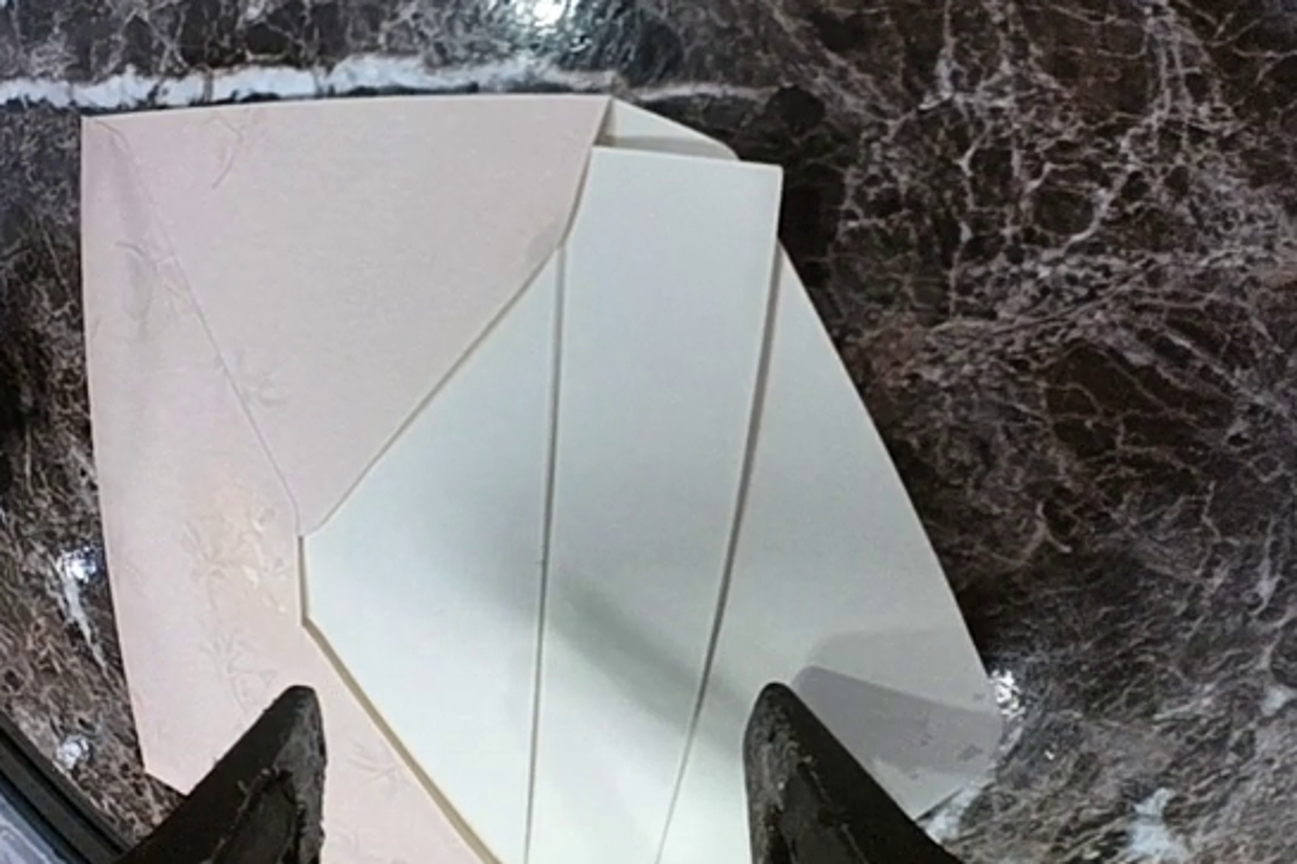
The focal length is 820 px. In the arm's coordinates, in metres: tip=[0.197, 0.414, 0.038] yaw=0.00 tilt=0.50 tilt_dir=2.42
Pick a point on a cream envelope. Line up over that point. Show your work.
Cream envelope: at (489, 448)
Spot straight below the gripper: (595, 642)
Error right in the image ~ -0.017 m
Error up in the image ~ 0.029 m
Image right, in the arm's axes = (cos(yaw), sin(yaw)) = (cos(0.00), sin(0.00)) = (1.000, 0.000)
Image up, in the arm's axes = (-sin(yaw), cos(yaw)) = (0.000, 1.000)
Move = error right * image right + error up * image up = -0.017 * (1.000, 0.000) + 0.029 * (0.000, 1.000) = (-0.017, 0.029) m
Goal = tip + move = (0.197, 0.414) + (-0.017, 0.029) = (0.180, 0.443) m
Distance to move = sqrt((-0.017)**2 + 0.029**2) = 0.034 m
Already lined up (within 0.02 m)? 0.034 >= 0.02, so no
